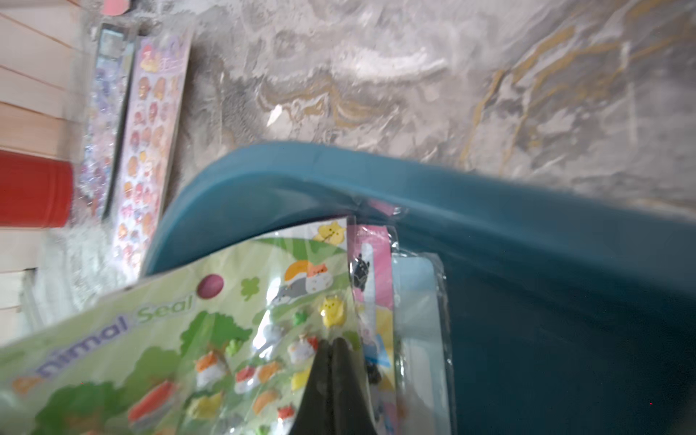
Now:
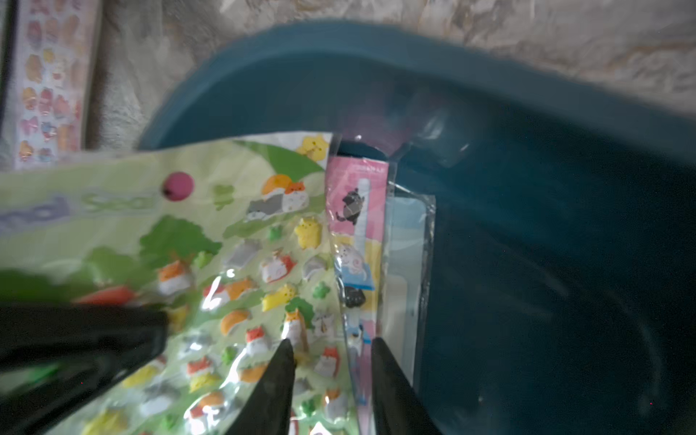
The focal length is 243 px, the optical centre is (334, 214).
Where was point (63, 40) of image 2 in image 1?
[153, 145]
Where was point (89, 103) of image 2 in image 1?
[166, 197]
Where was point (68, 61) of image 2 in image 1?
[155, 161]
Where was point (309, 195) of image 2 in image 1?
moved
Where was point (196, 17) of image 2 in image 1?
[248, 129]
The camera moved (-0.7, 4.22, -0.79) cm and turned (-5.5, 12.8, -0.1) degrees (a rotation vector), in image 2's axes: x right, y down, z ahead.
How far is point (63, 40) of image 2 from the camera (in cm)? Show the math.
In image 1: (153, 145)
Lens distortion: small, but non-square pixels can throw off triangulation
Depth by eye ≈ 17.8 cm
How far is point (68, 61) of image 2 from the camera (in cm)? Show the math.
In image 1: (155, 161)
Lens distortion: small, but non-square pixels can throw off triangulation
Depth by eye ≈ 17.7 cm
